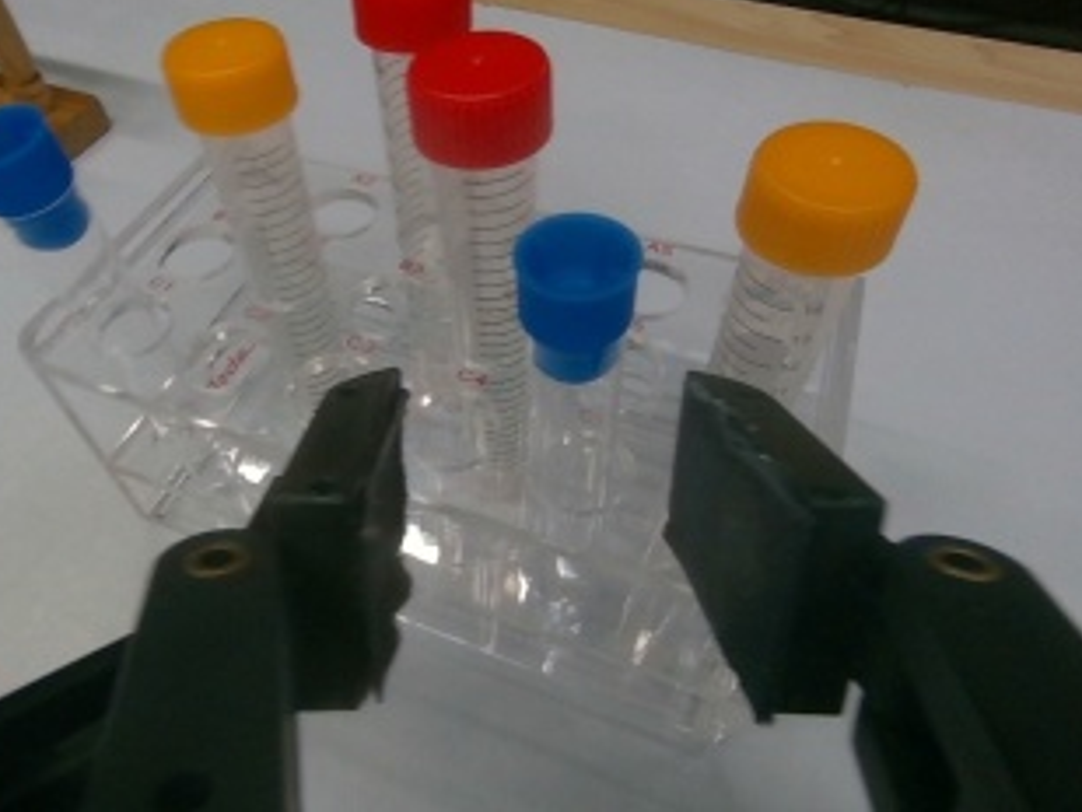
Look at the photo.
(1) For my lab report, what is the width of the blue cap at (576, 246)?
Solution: 0.5 inches
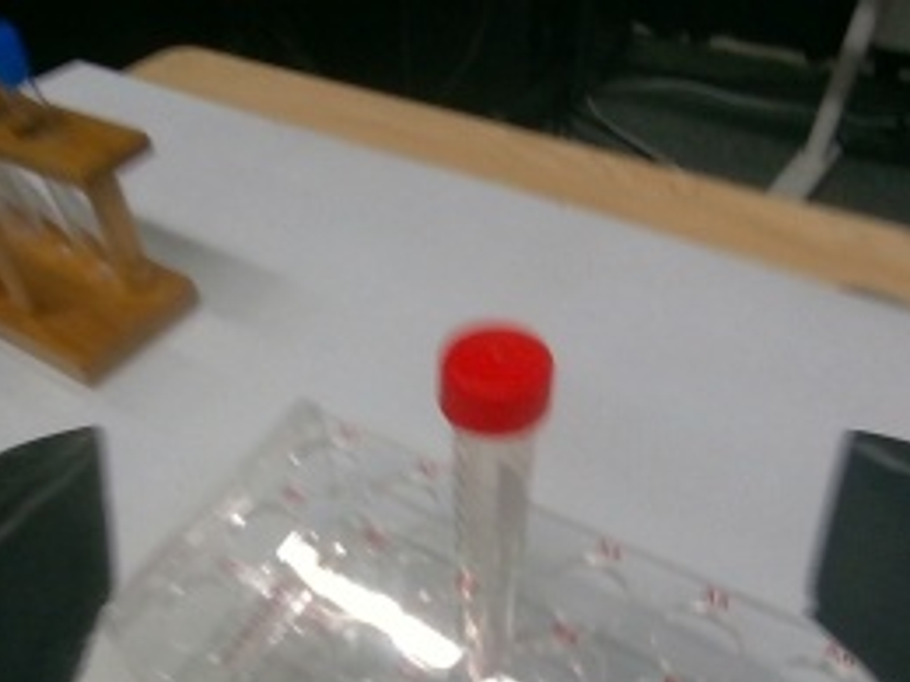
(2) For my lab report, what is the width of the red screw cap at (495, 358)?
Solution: 0.7 inches
